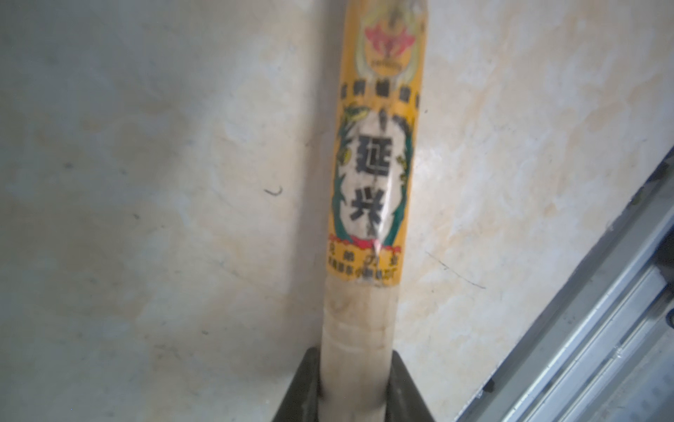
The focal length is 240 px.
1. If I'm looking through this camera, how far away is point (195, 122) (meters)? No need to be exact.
0.06 meters.
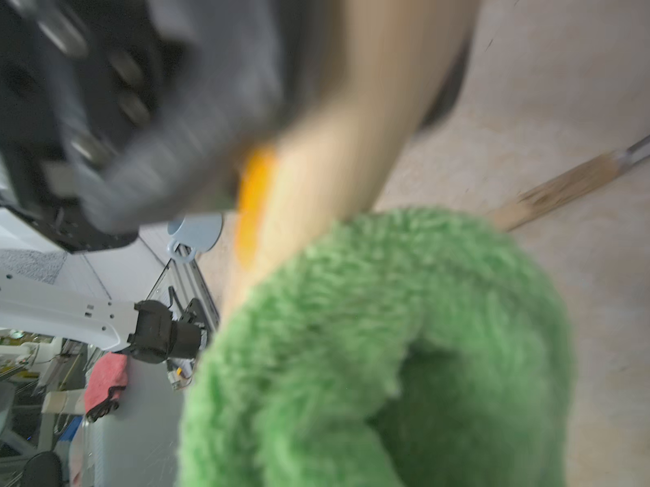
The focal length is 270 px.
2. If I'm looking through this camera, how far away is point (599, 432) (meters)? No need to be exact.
0.21 meters.
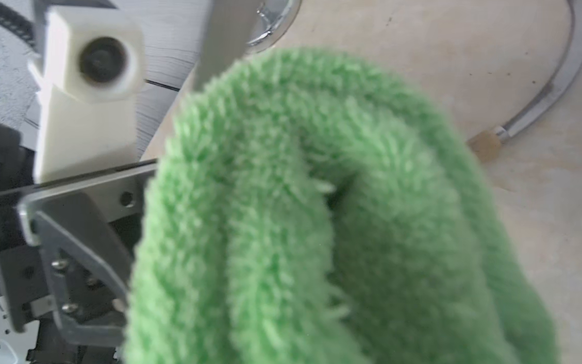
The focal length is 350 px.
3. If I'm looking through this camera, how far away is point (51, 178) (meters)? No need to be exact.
0.16 meters.
